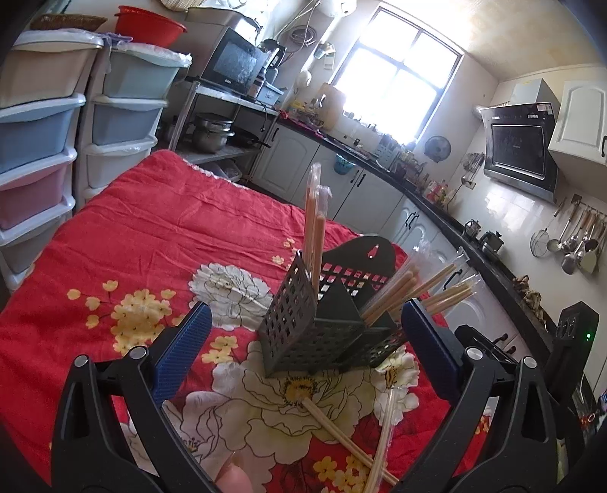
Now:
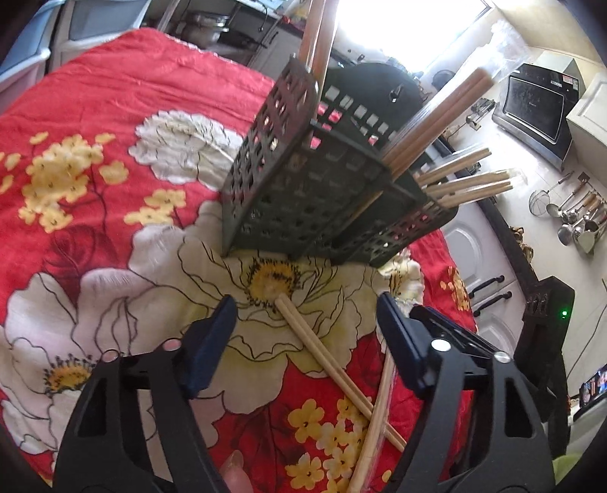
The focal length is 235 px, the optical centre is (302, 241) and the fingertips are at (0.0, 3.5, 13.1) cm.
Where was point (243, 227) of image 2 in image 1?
[279, 362]
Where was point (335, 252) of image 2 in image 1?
[340, 364]
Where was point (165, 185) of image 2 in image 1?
[221, 332]
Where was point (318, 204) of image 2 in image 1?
[323, 346]
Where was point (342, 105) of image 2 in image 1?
[335, 272]
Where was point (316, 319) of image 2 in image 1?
[328, 409]
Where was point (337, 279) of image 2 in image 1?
[342, 383]
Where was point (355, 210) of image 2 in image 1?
[348, 343]
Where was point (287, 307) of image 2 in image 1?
[309, 404]
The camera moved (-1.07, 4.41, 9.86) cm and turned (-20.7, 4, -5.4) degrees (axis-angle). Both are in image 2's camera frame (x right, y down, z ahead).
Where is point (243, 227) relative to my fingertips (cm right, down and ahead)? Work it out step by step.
Match in image 1: (279, 362)
Lens distortion: too large to triangulate
Depth by eye ≈ 13.8 cm
Right of the camera ≈ -3.6 cm
Down from the camera ≈ -0.9 cm
Offset = (right, down, depth) - fingertips = (-3.6, -0.9, 13.8) - (0.0, 3.5, 13.1) = (-3.6, -4.4, 0.7) cm
Between the fingers? no
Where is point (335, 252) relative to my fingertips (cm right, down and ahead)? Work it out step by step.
Match in image 1: (340, 364)
Lens distortion: too large to triangulate
Depth by eye ≈ 19.3 cm
Right of the camera = (x - centre x) · depth / focal length = (335 - 302) · 19.3 / 235 = 2.7 cm
Down from the camera = (y - centre y) · depth / focal length = (252 - 241) · 19.3 / 235 = 0.9 cm
Offset = (right, down, depth) - fingertips = (2.7, 0.9, 19.3) - (0.0, 3.5, 13.1) = (2.7, -2.6, 6.2) cm
Between the fingers? no
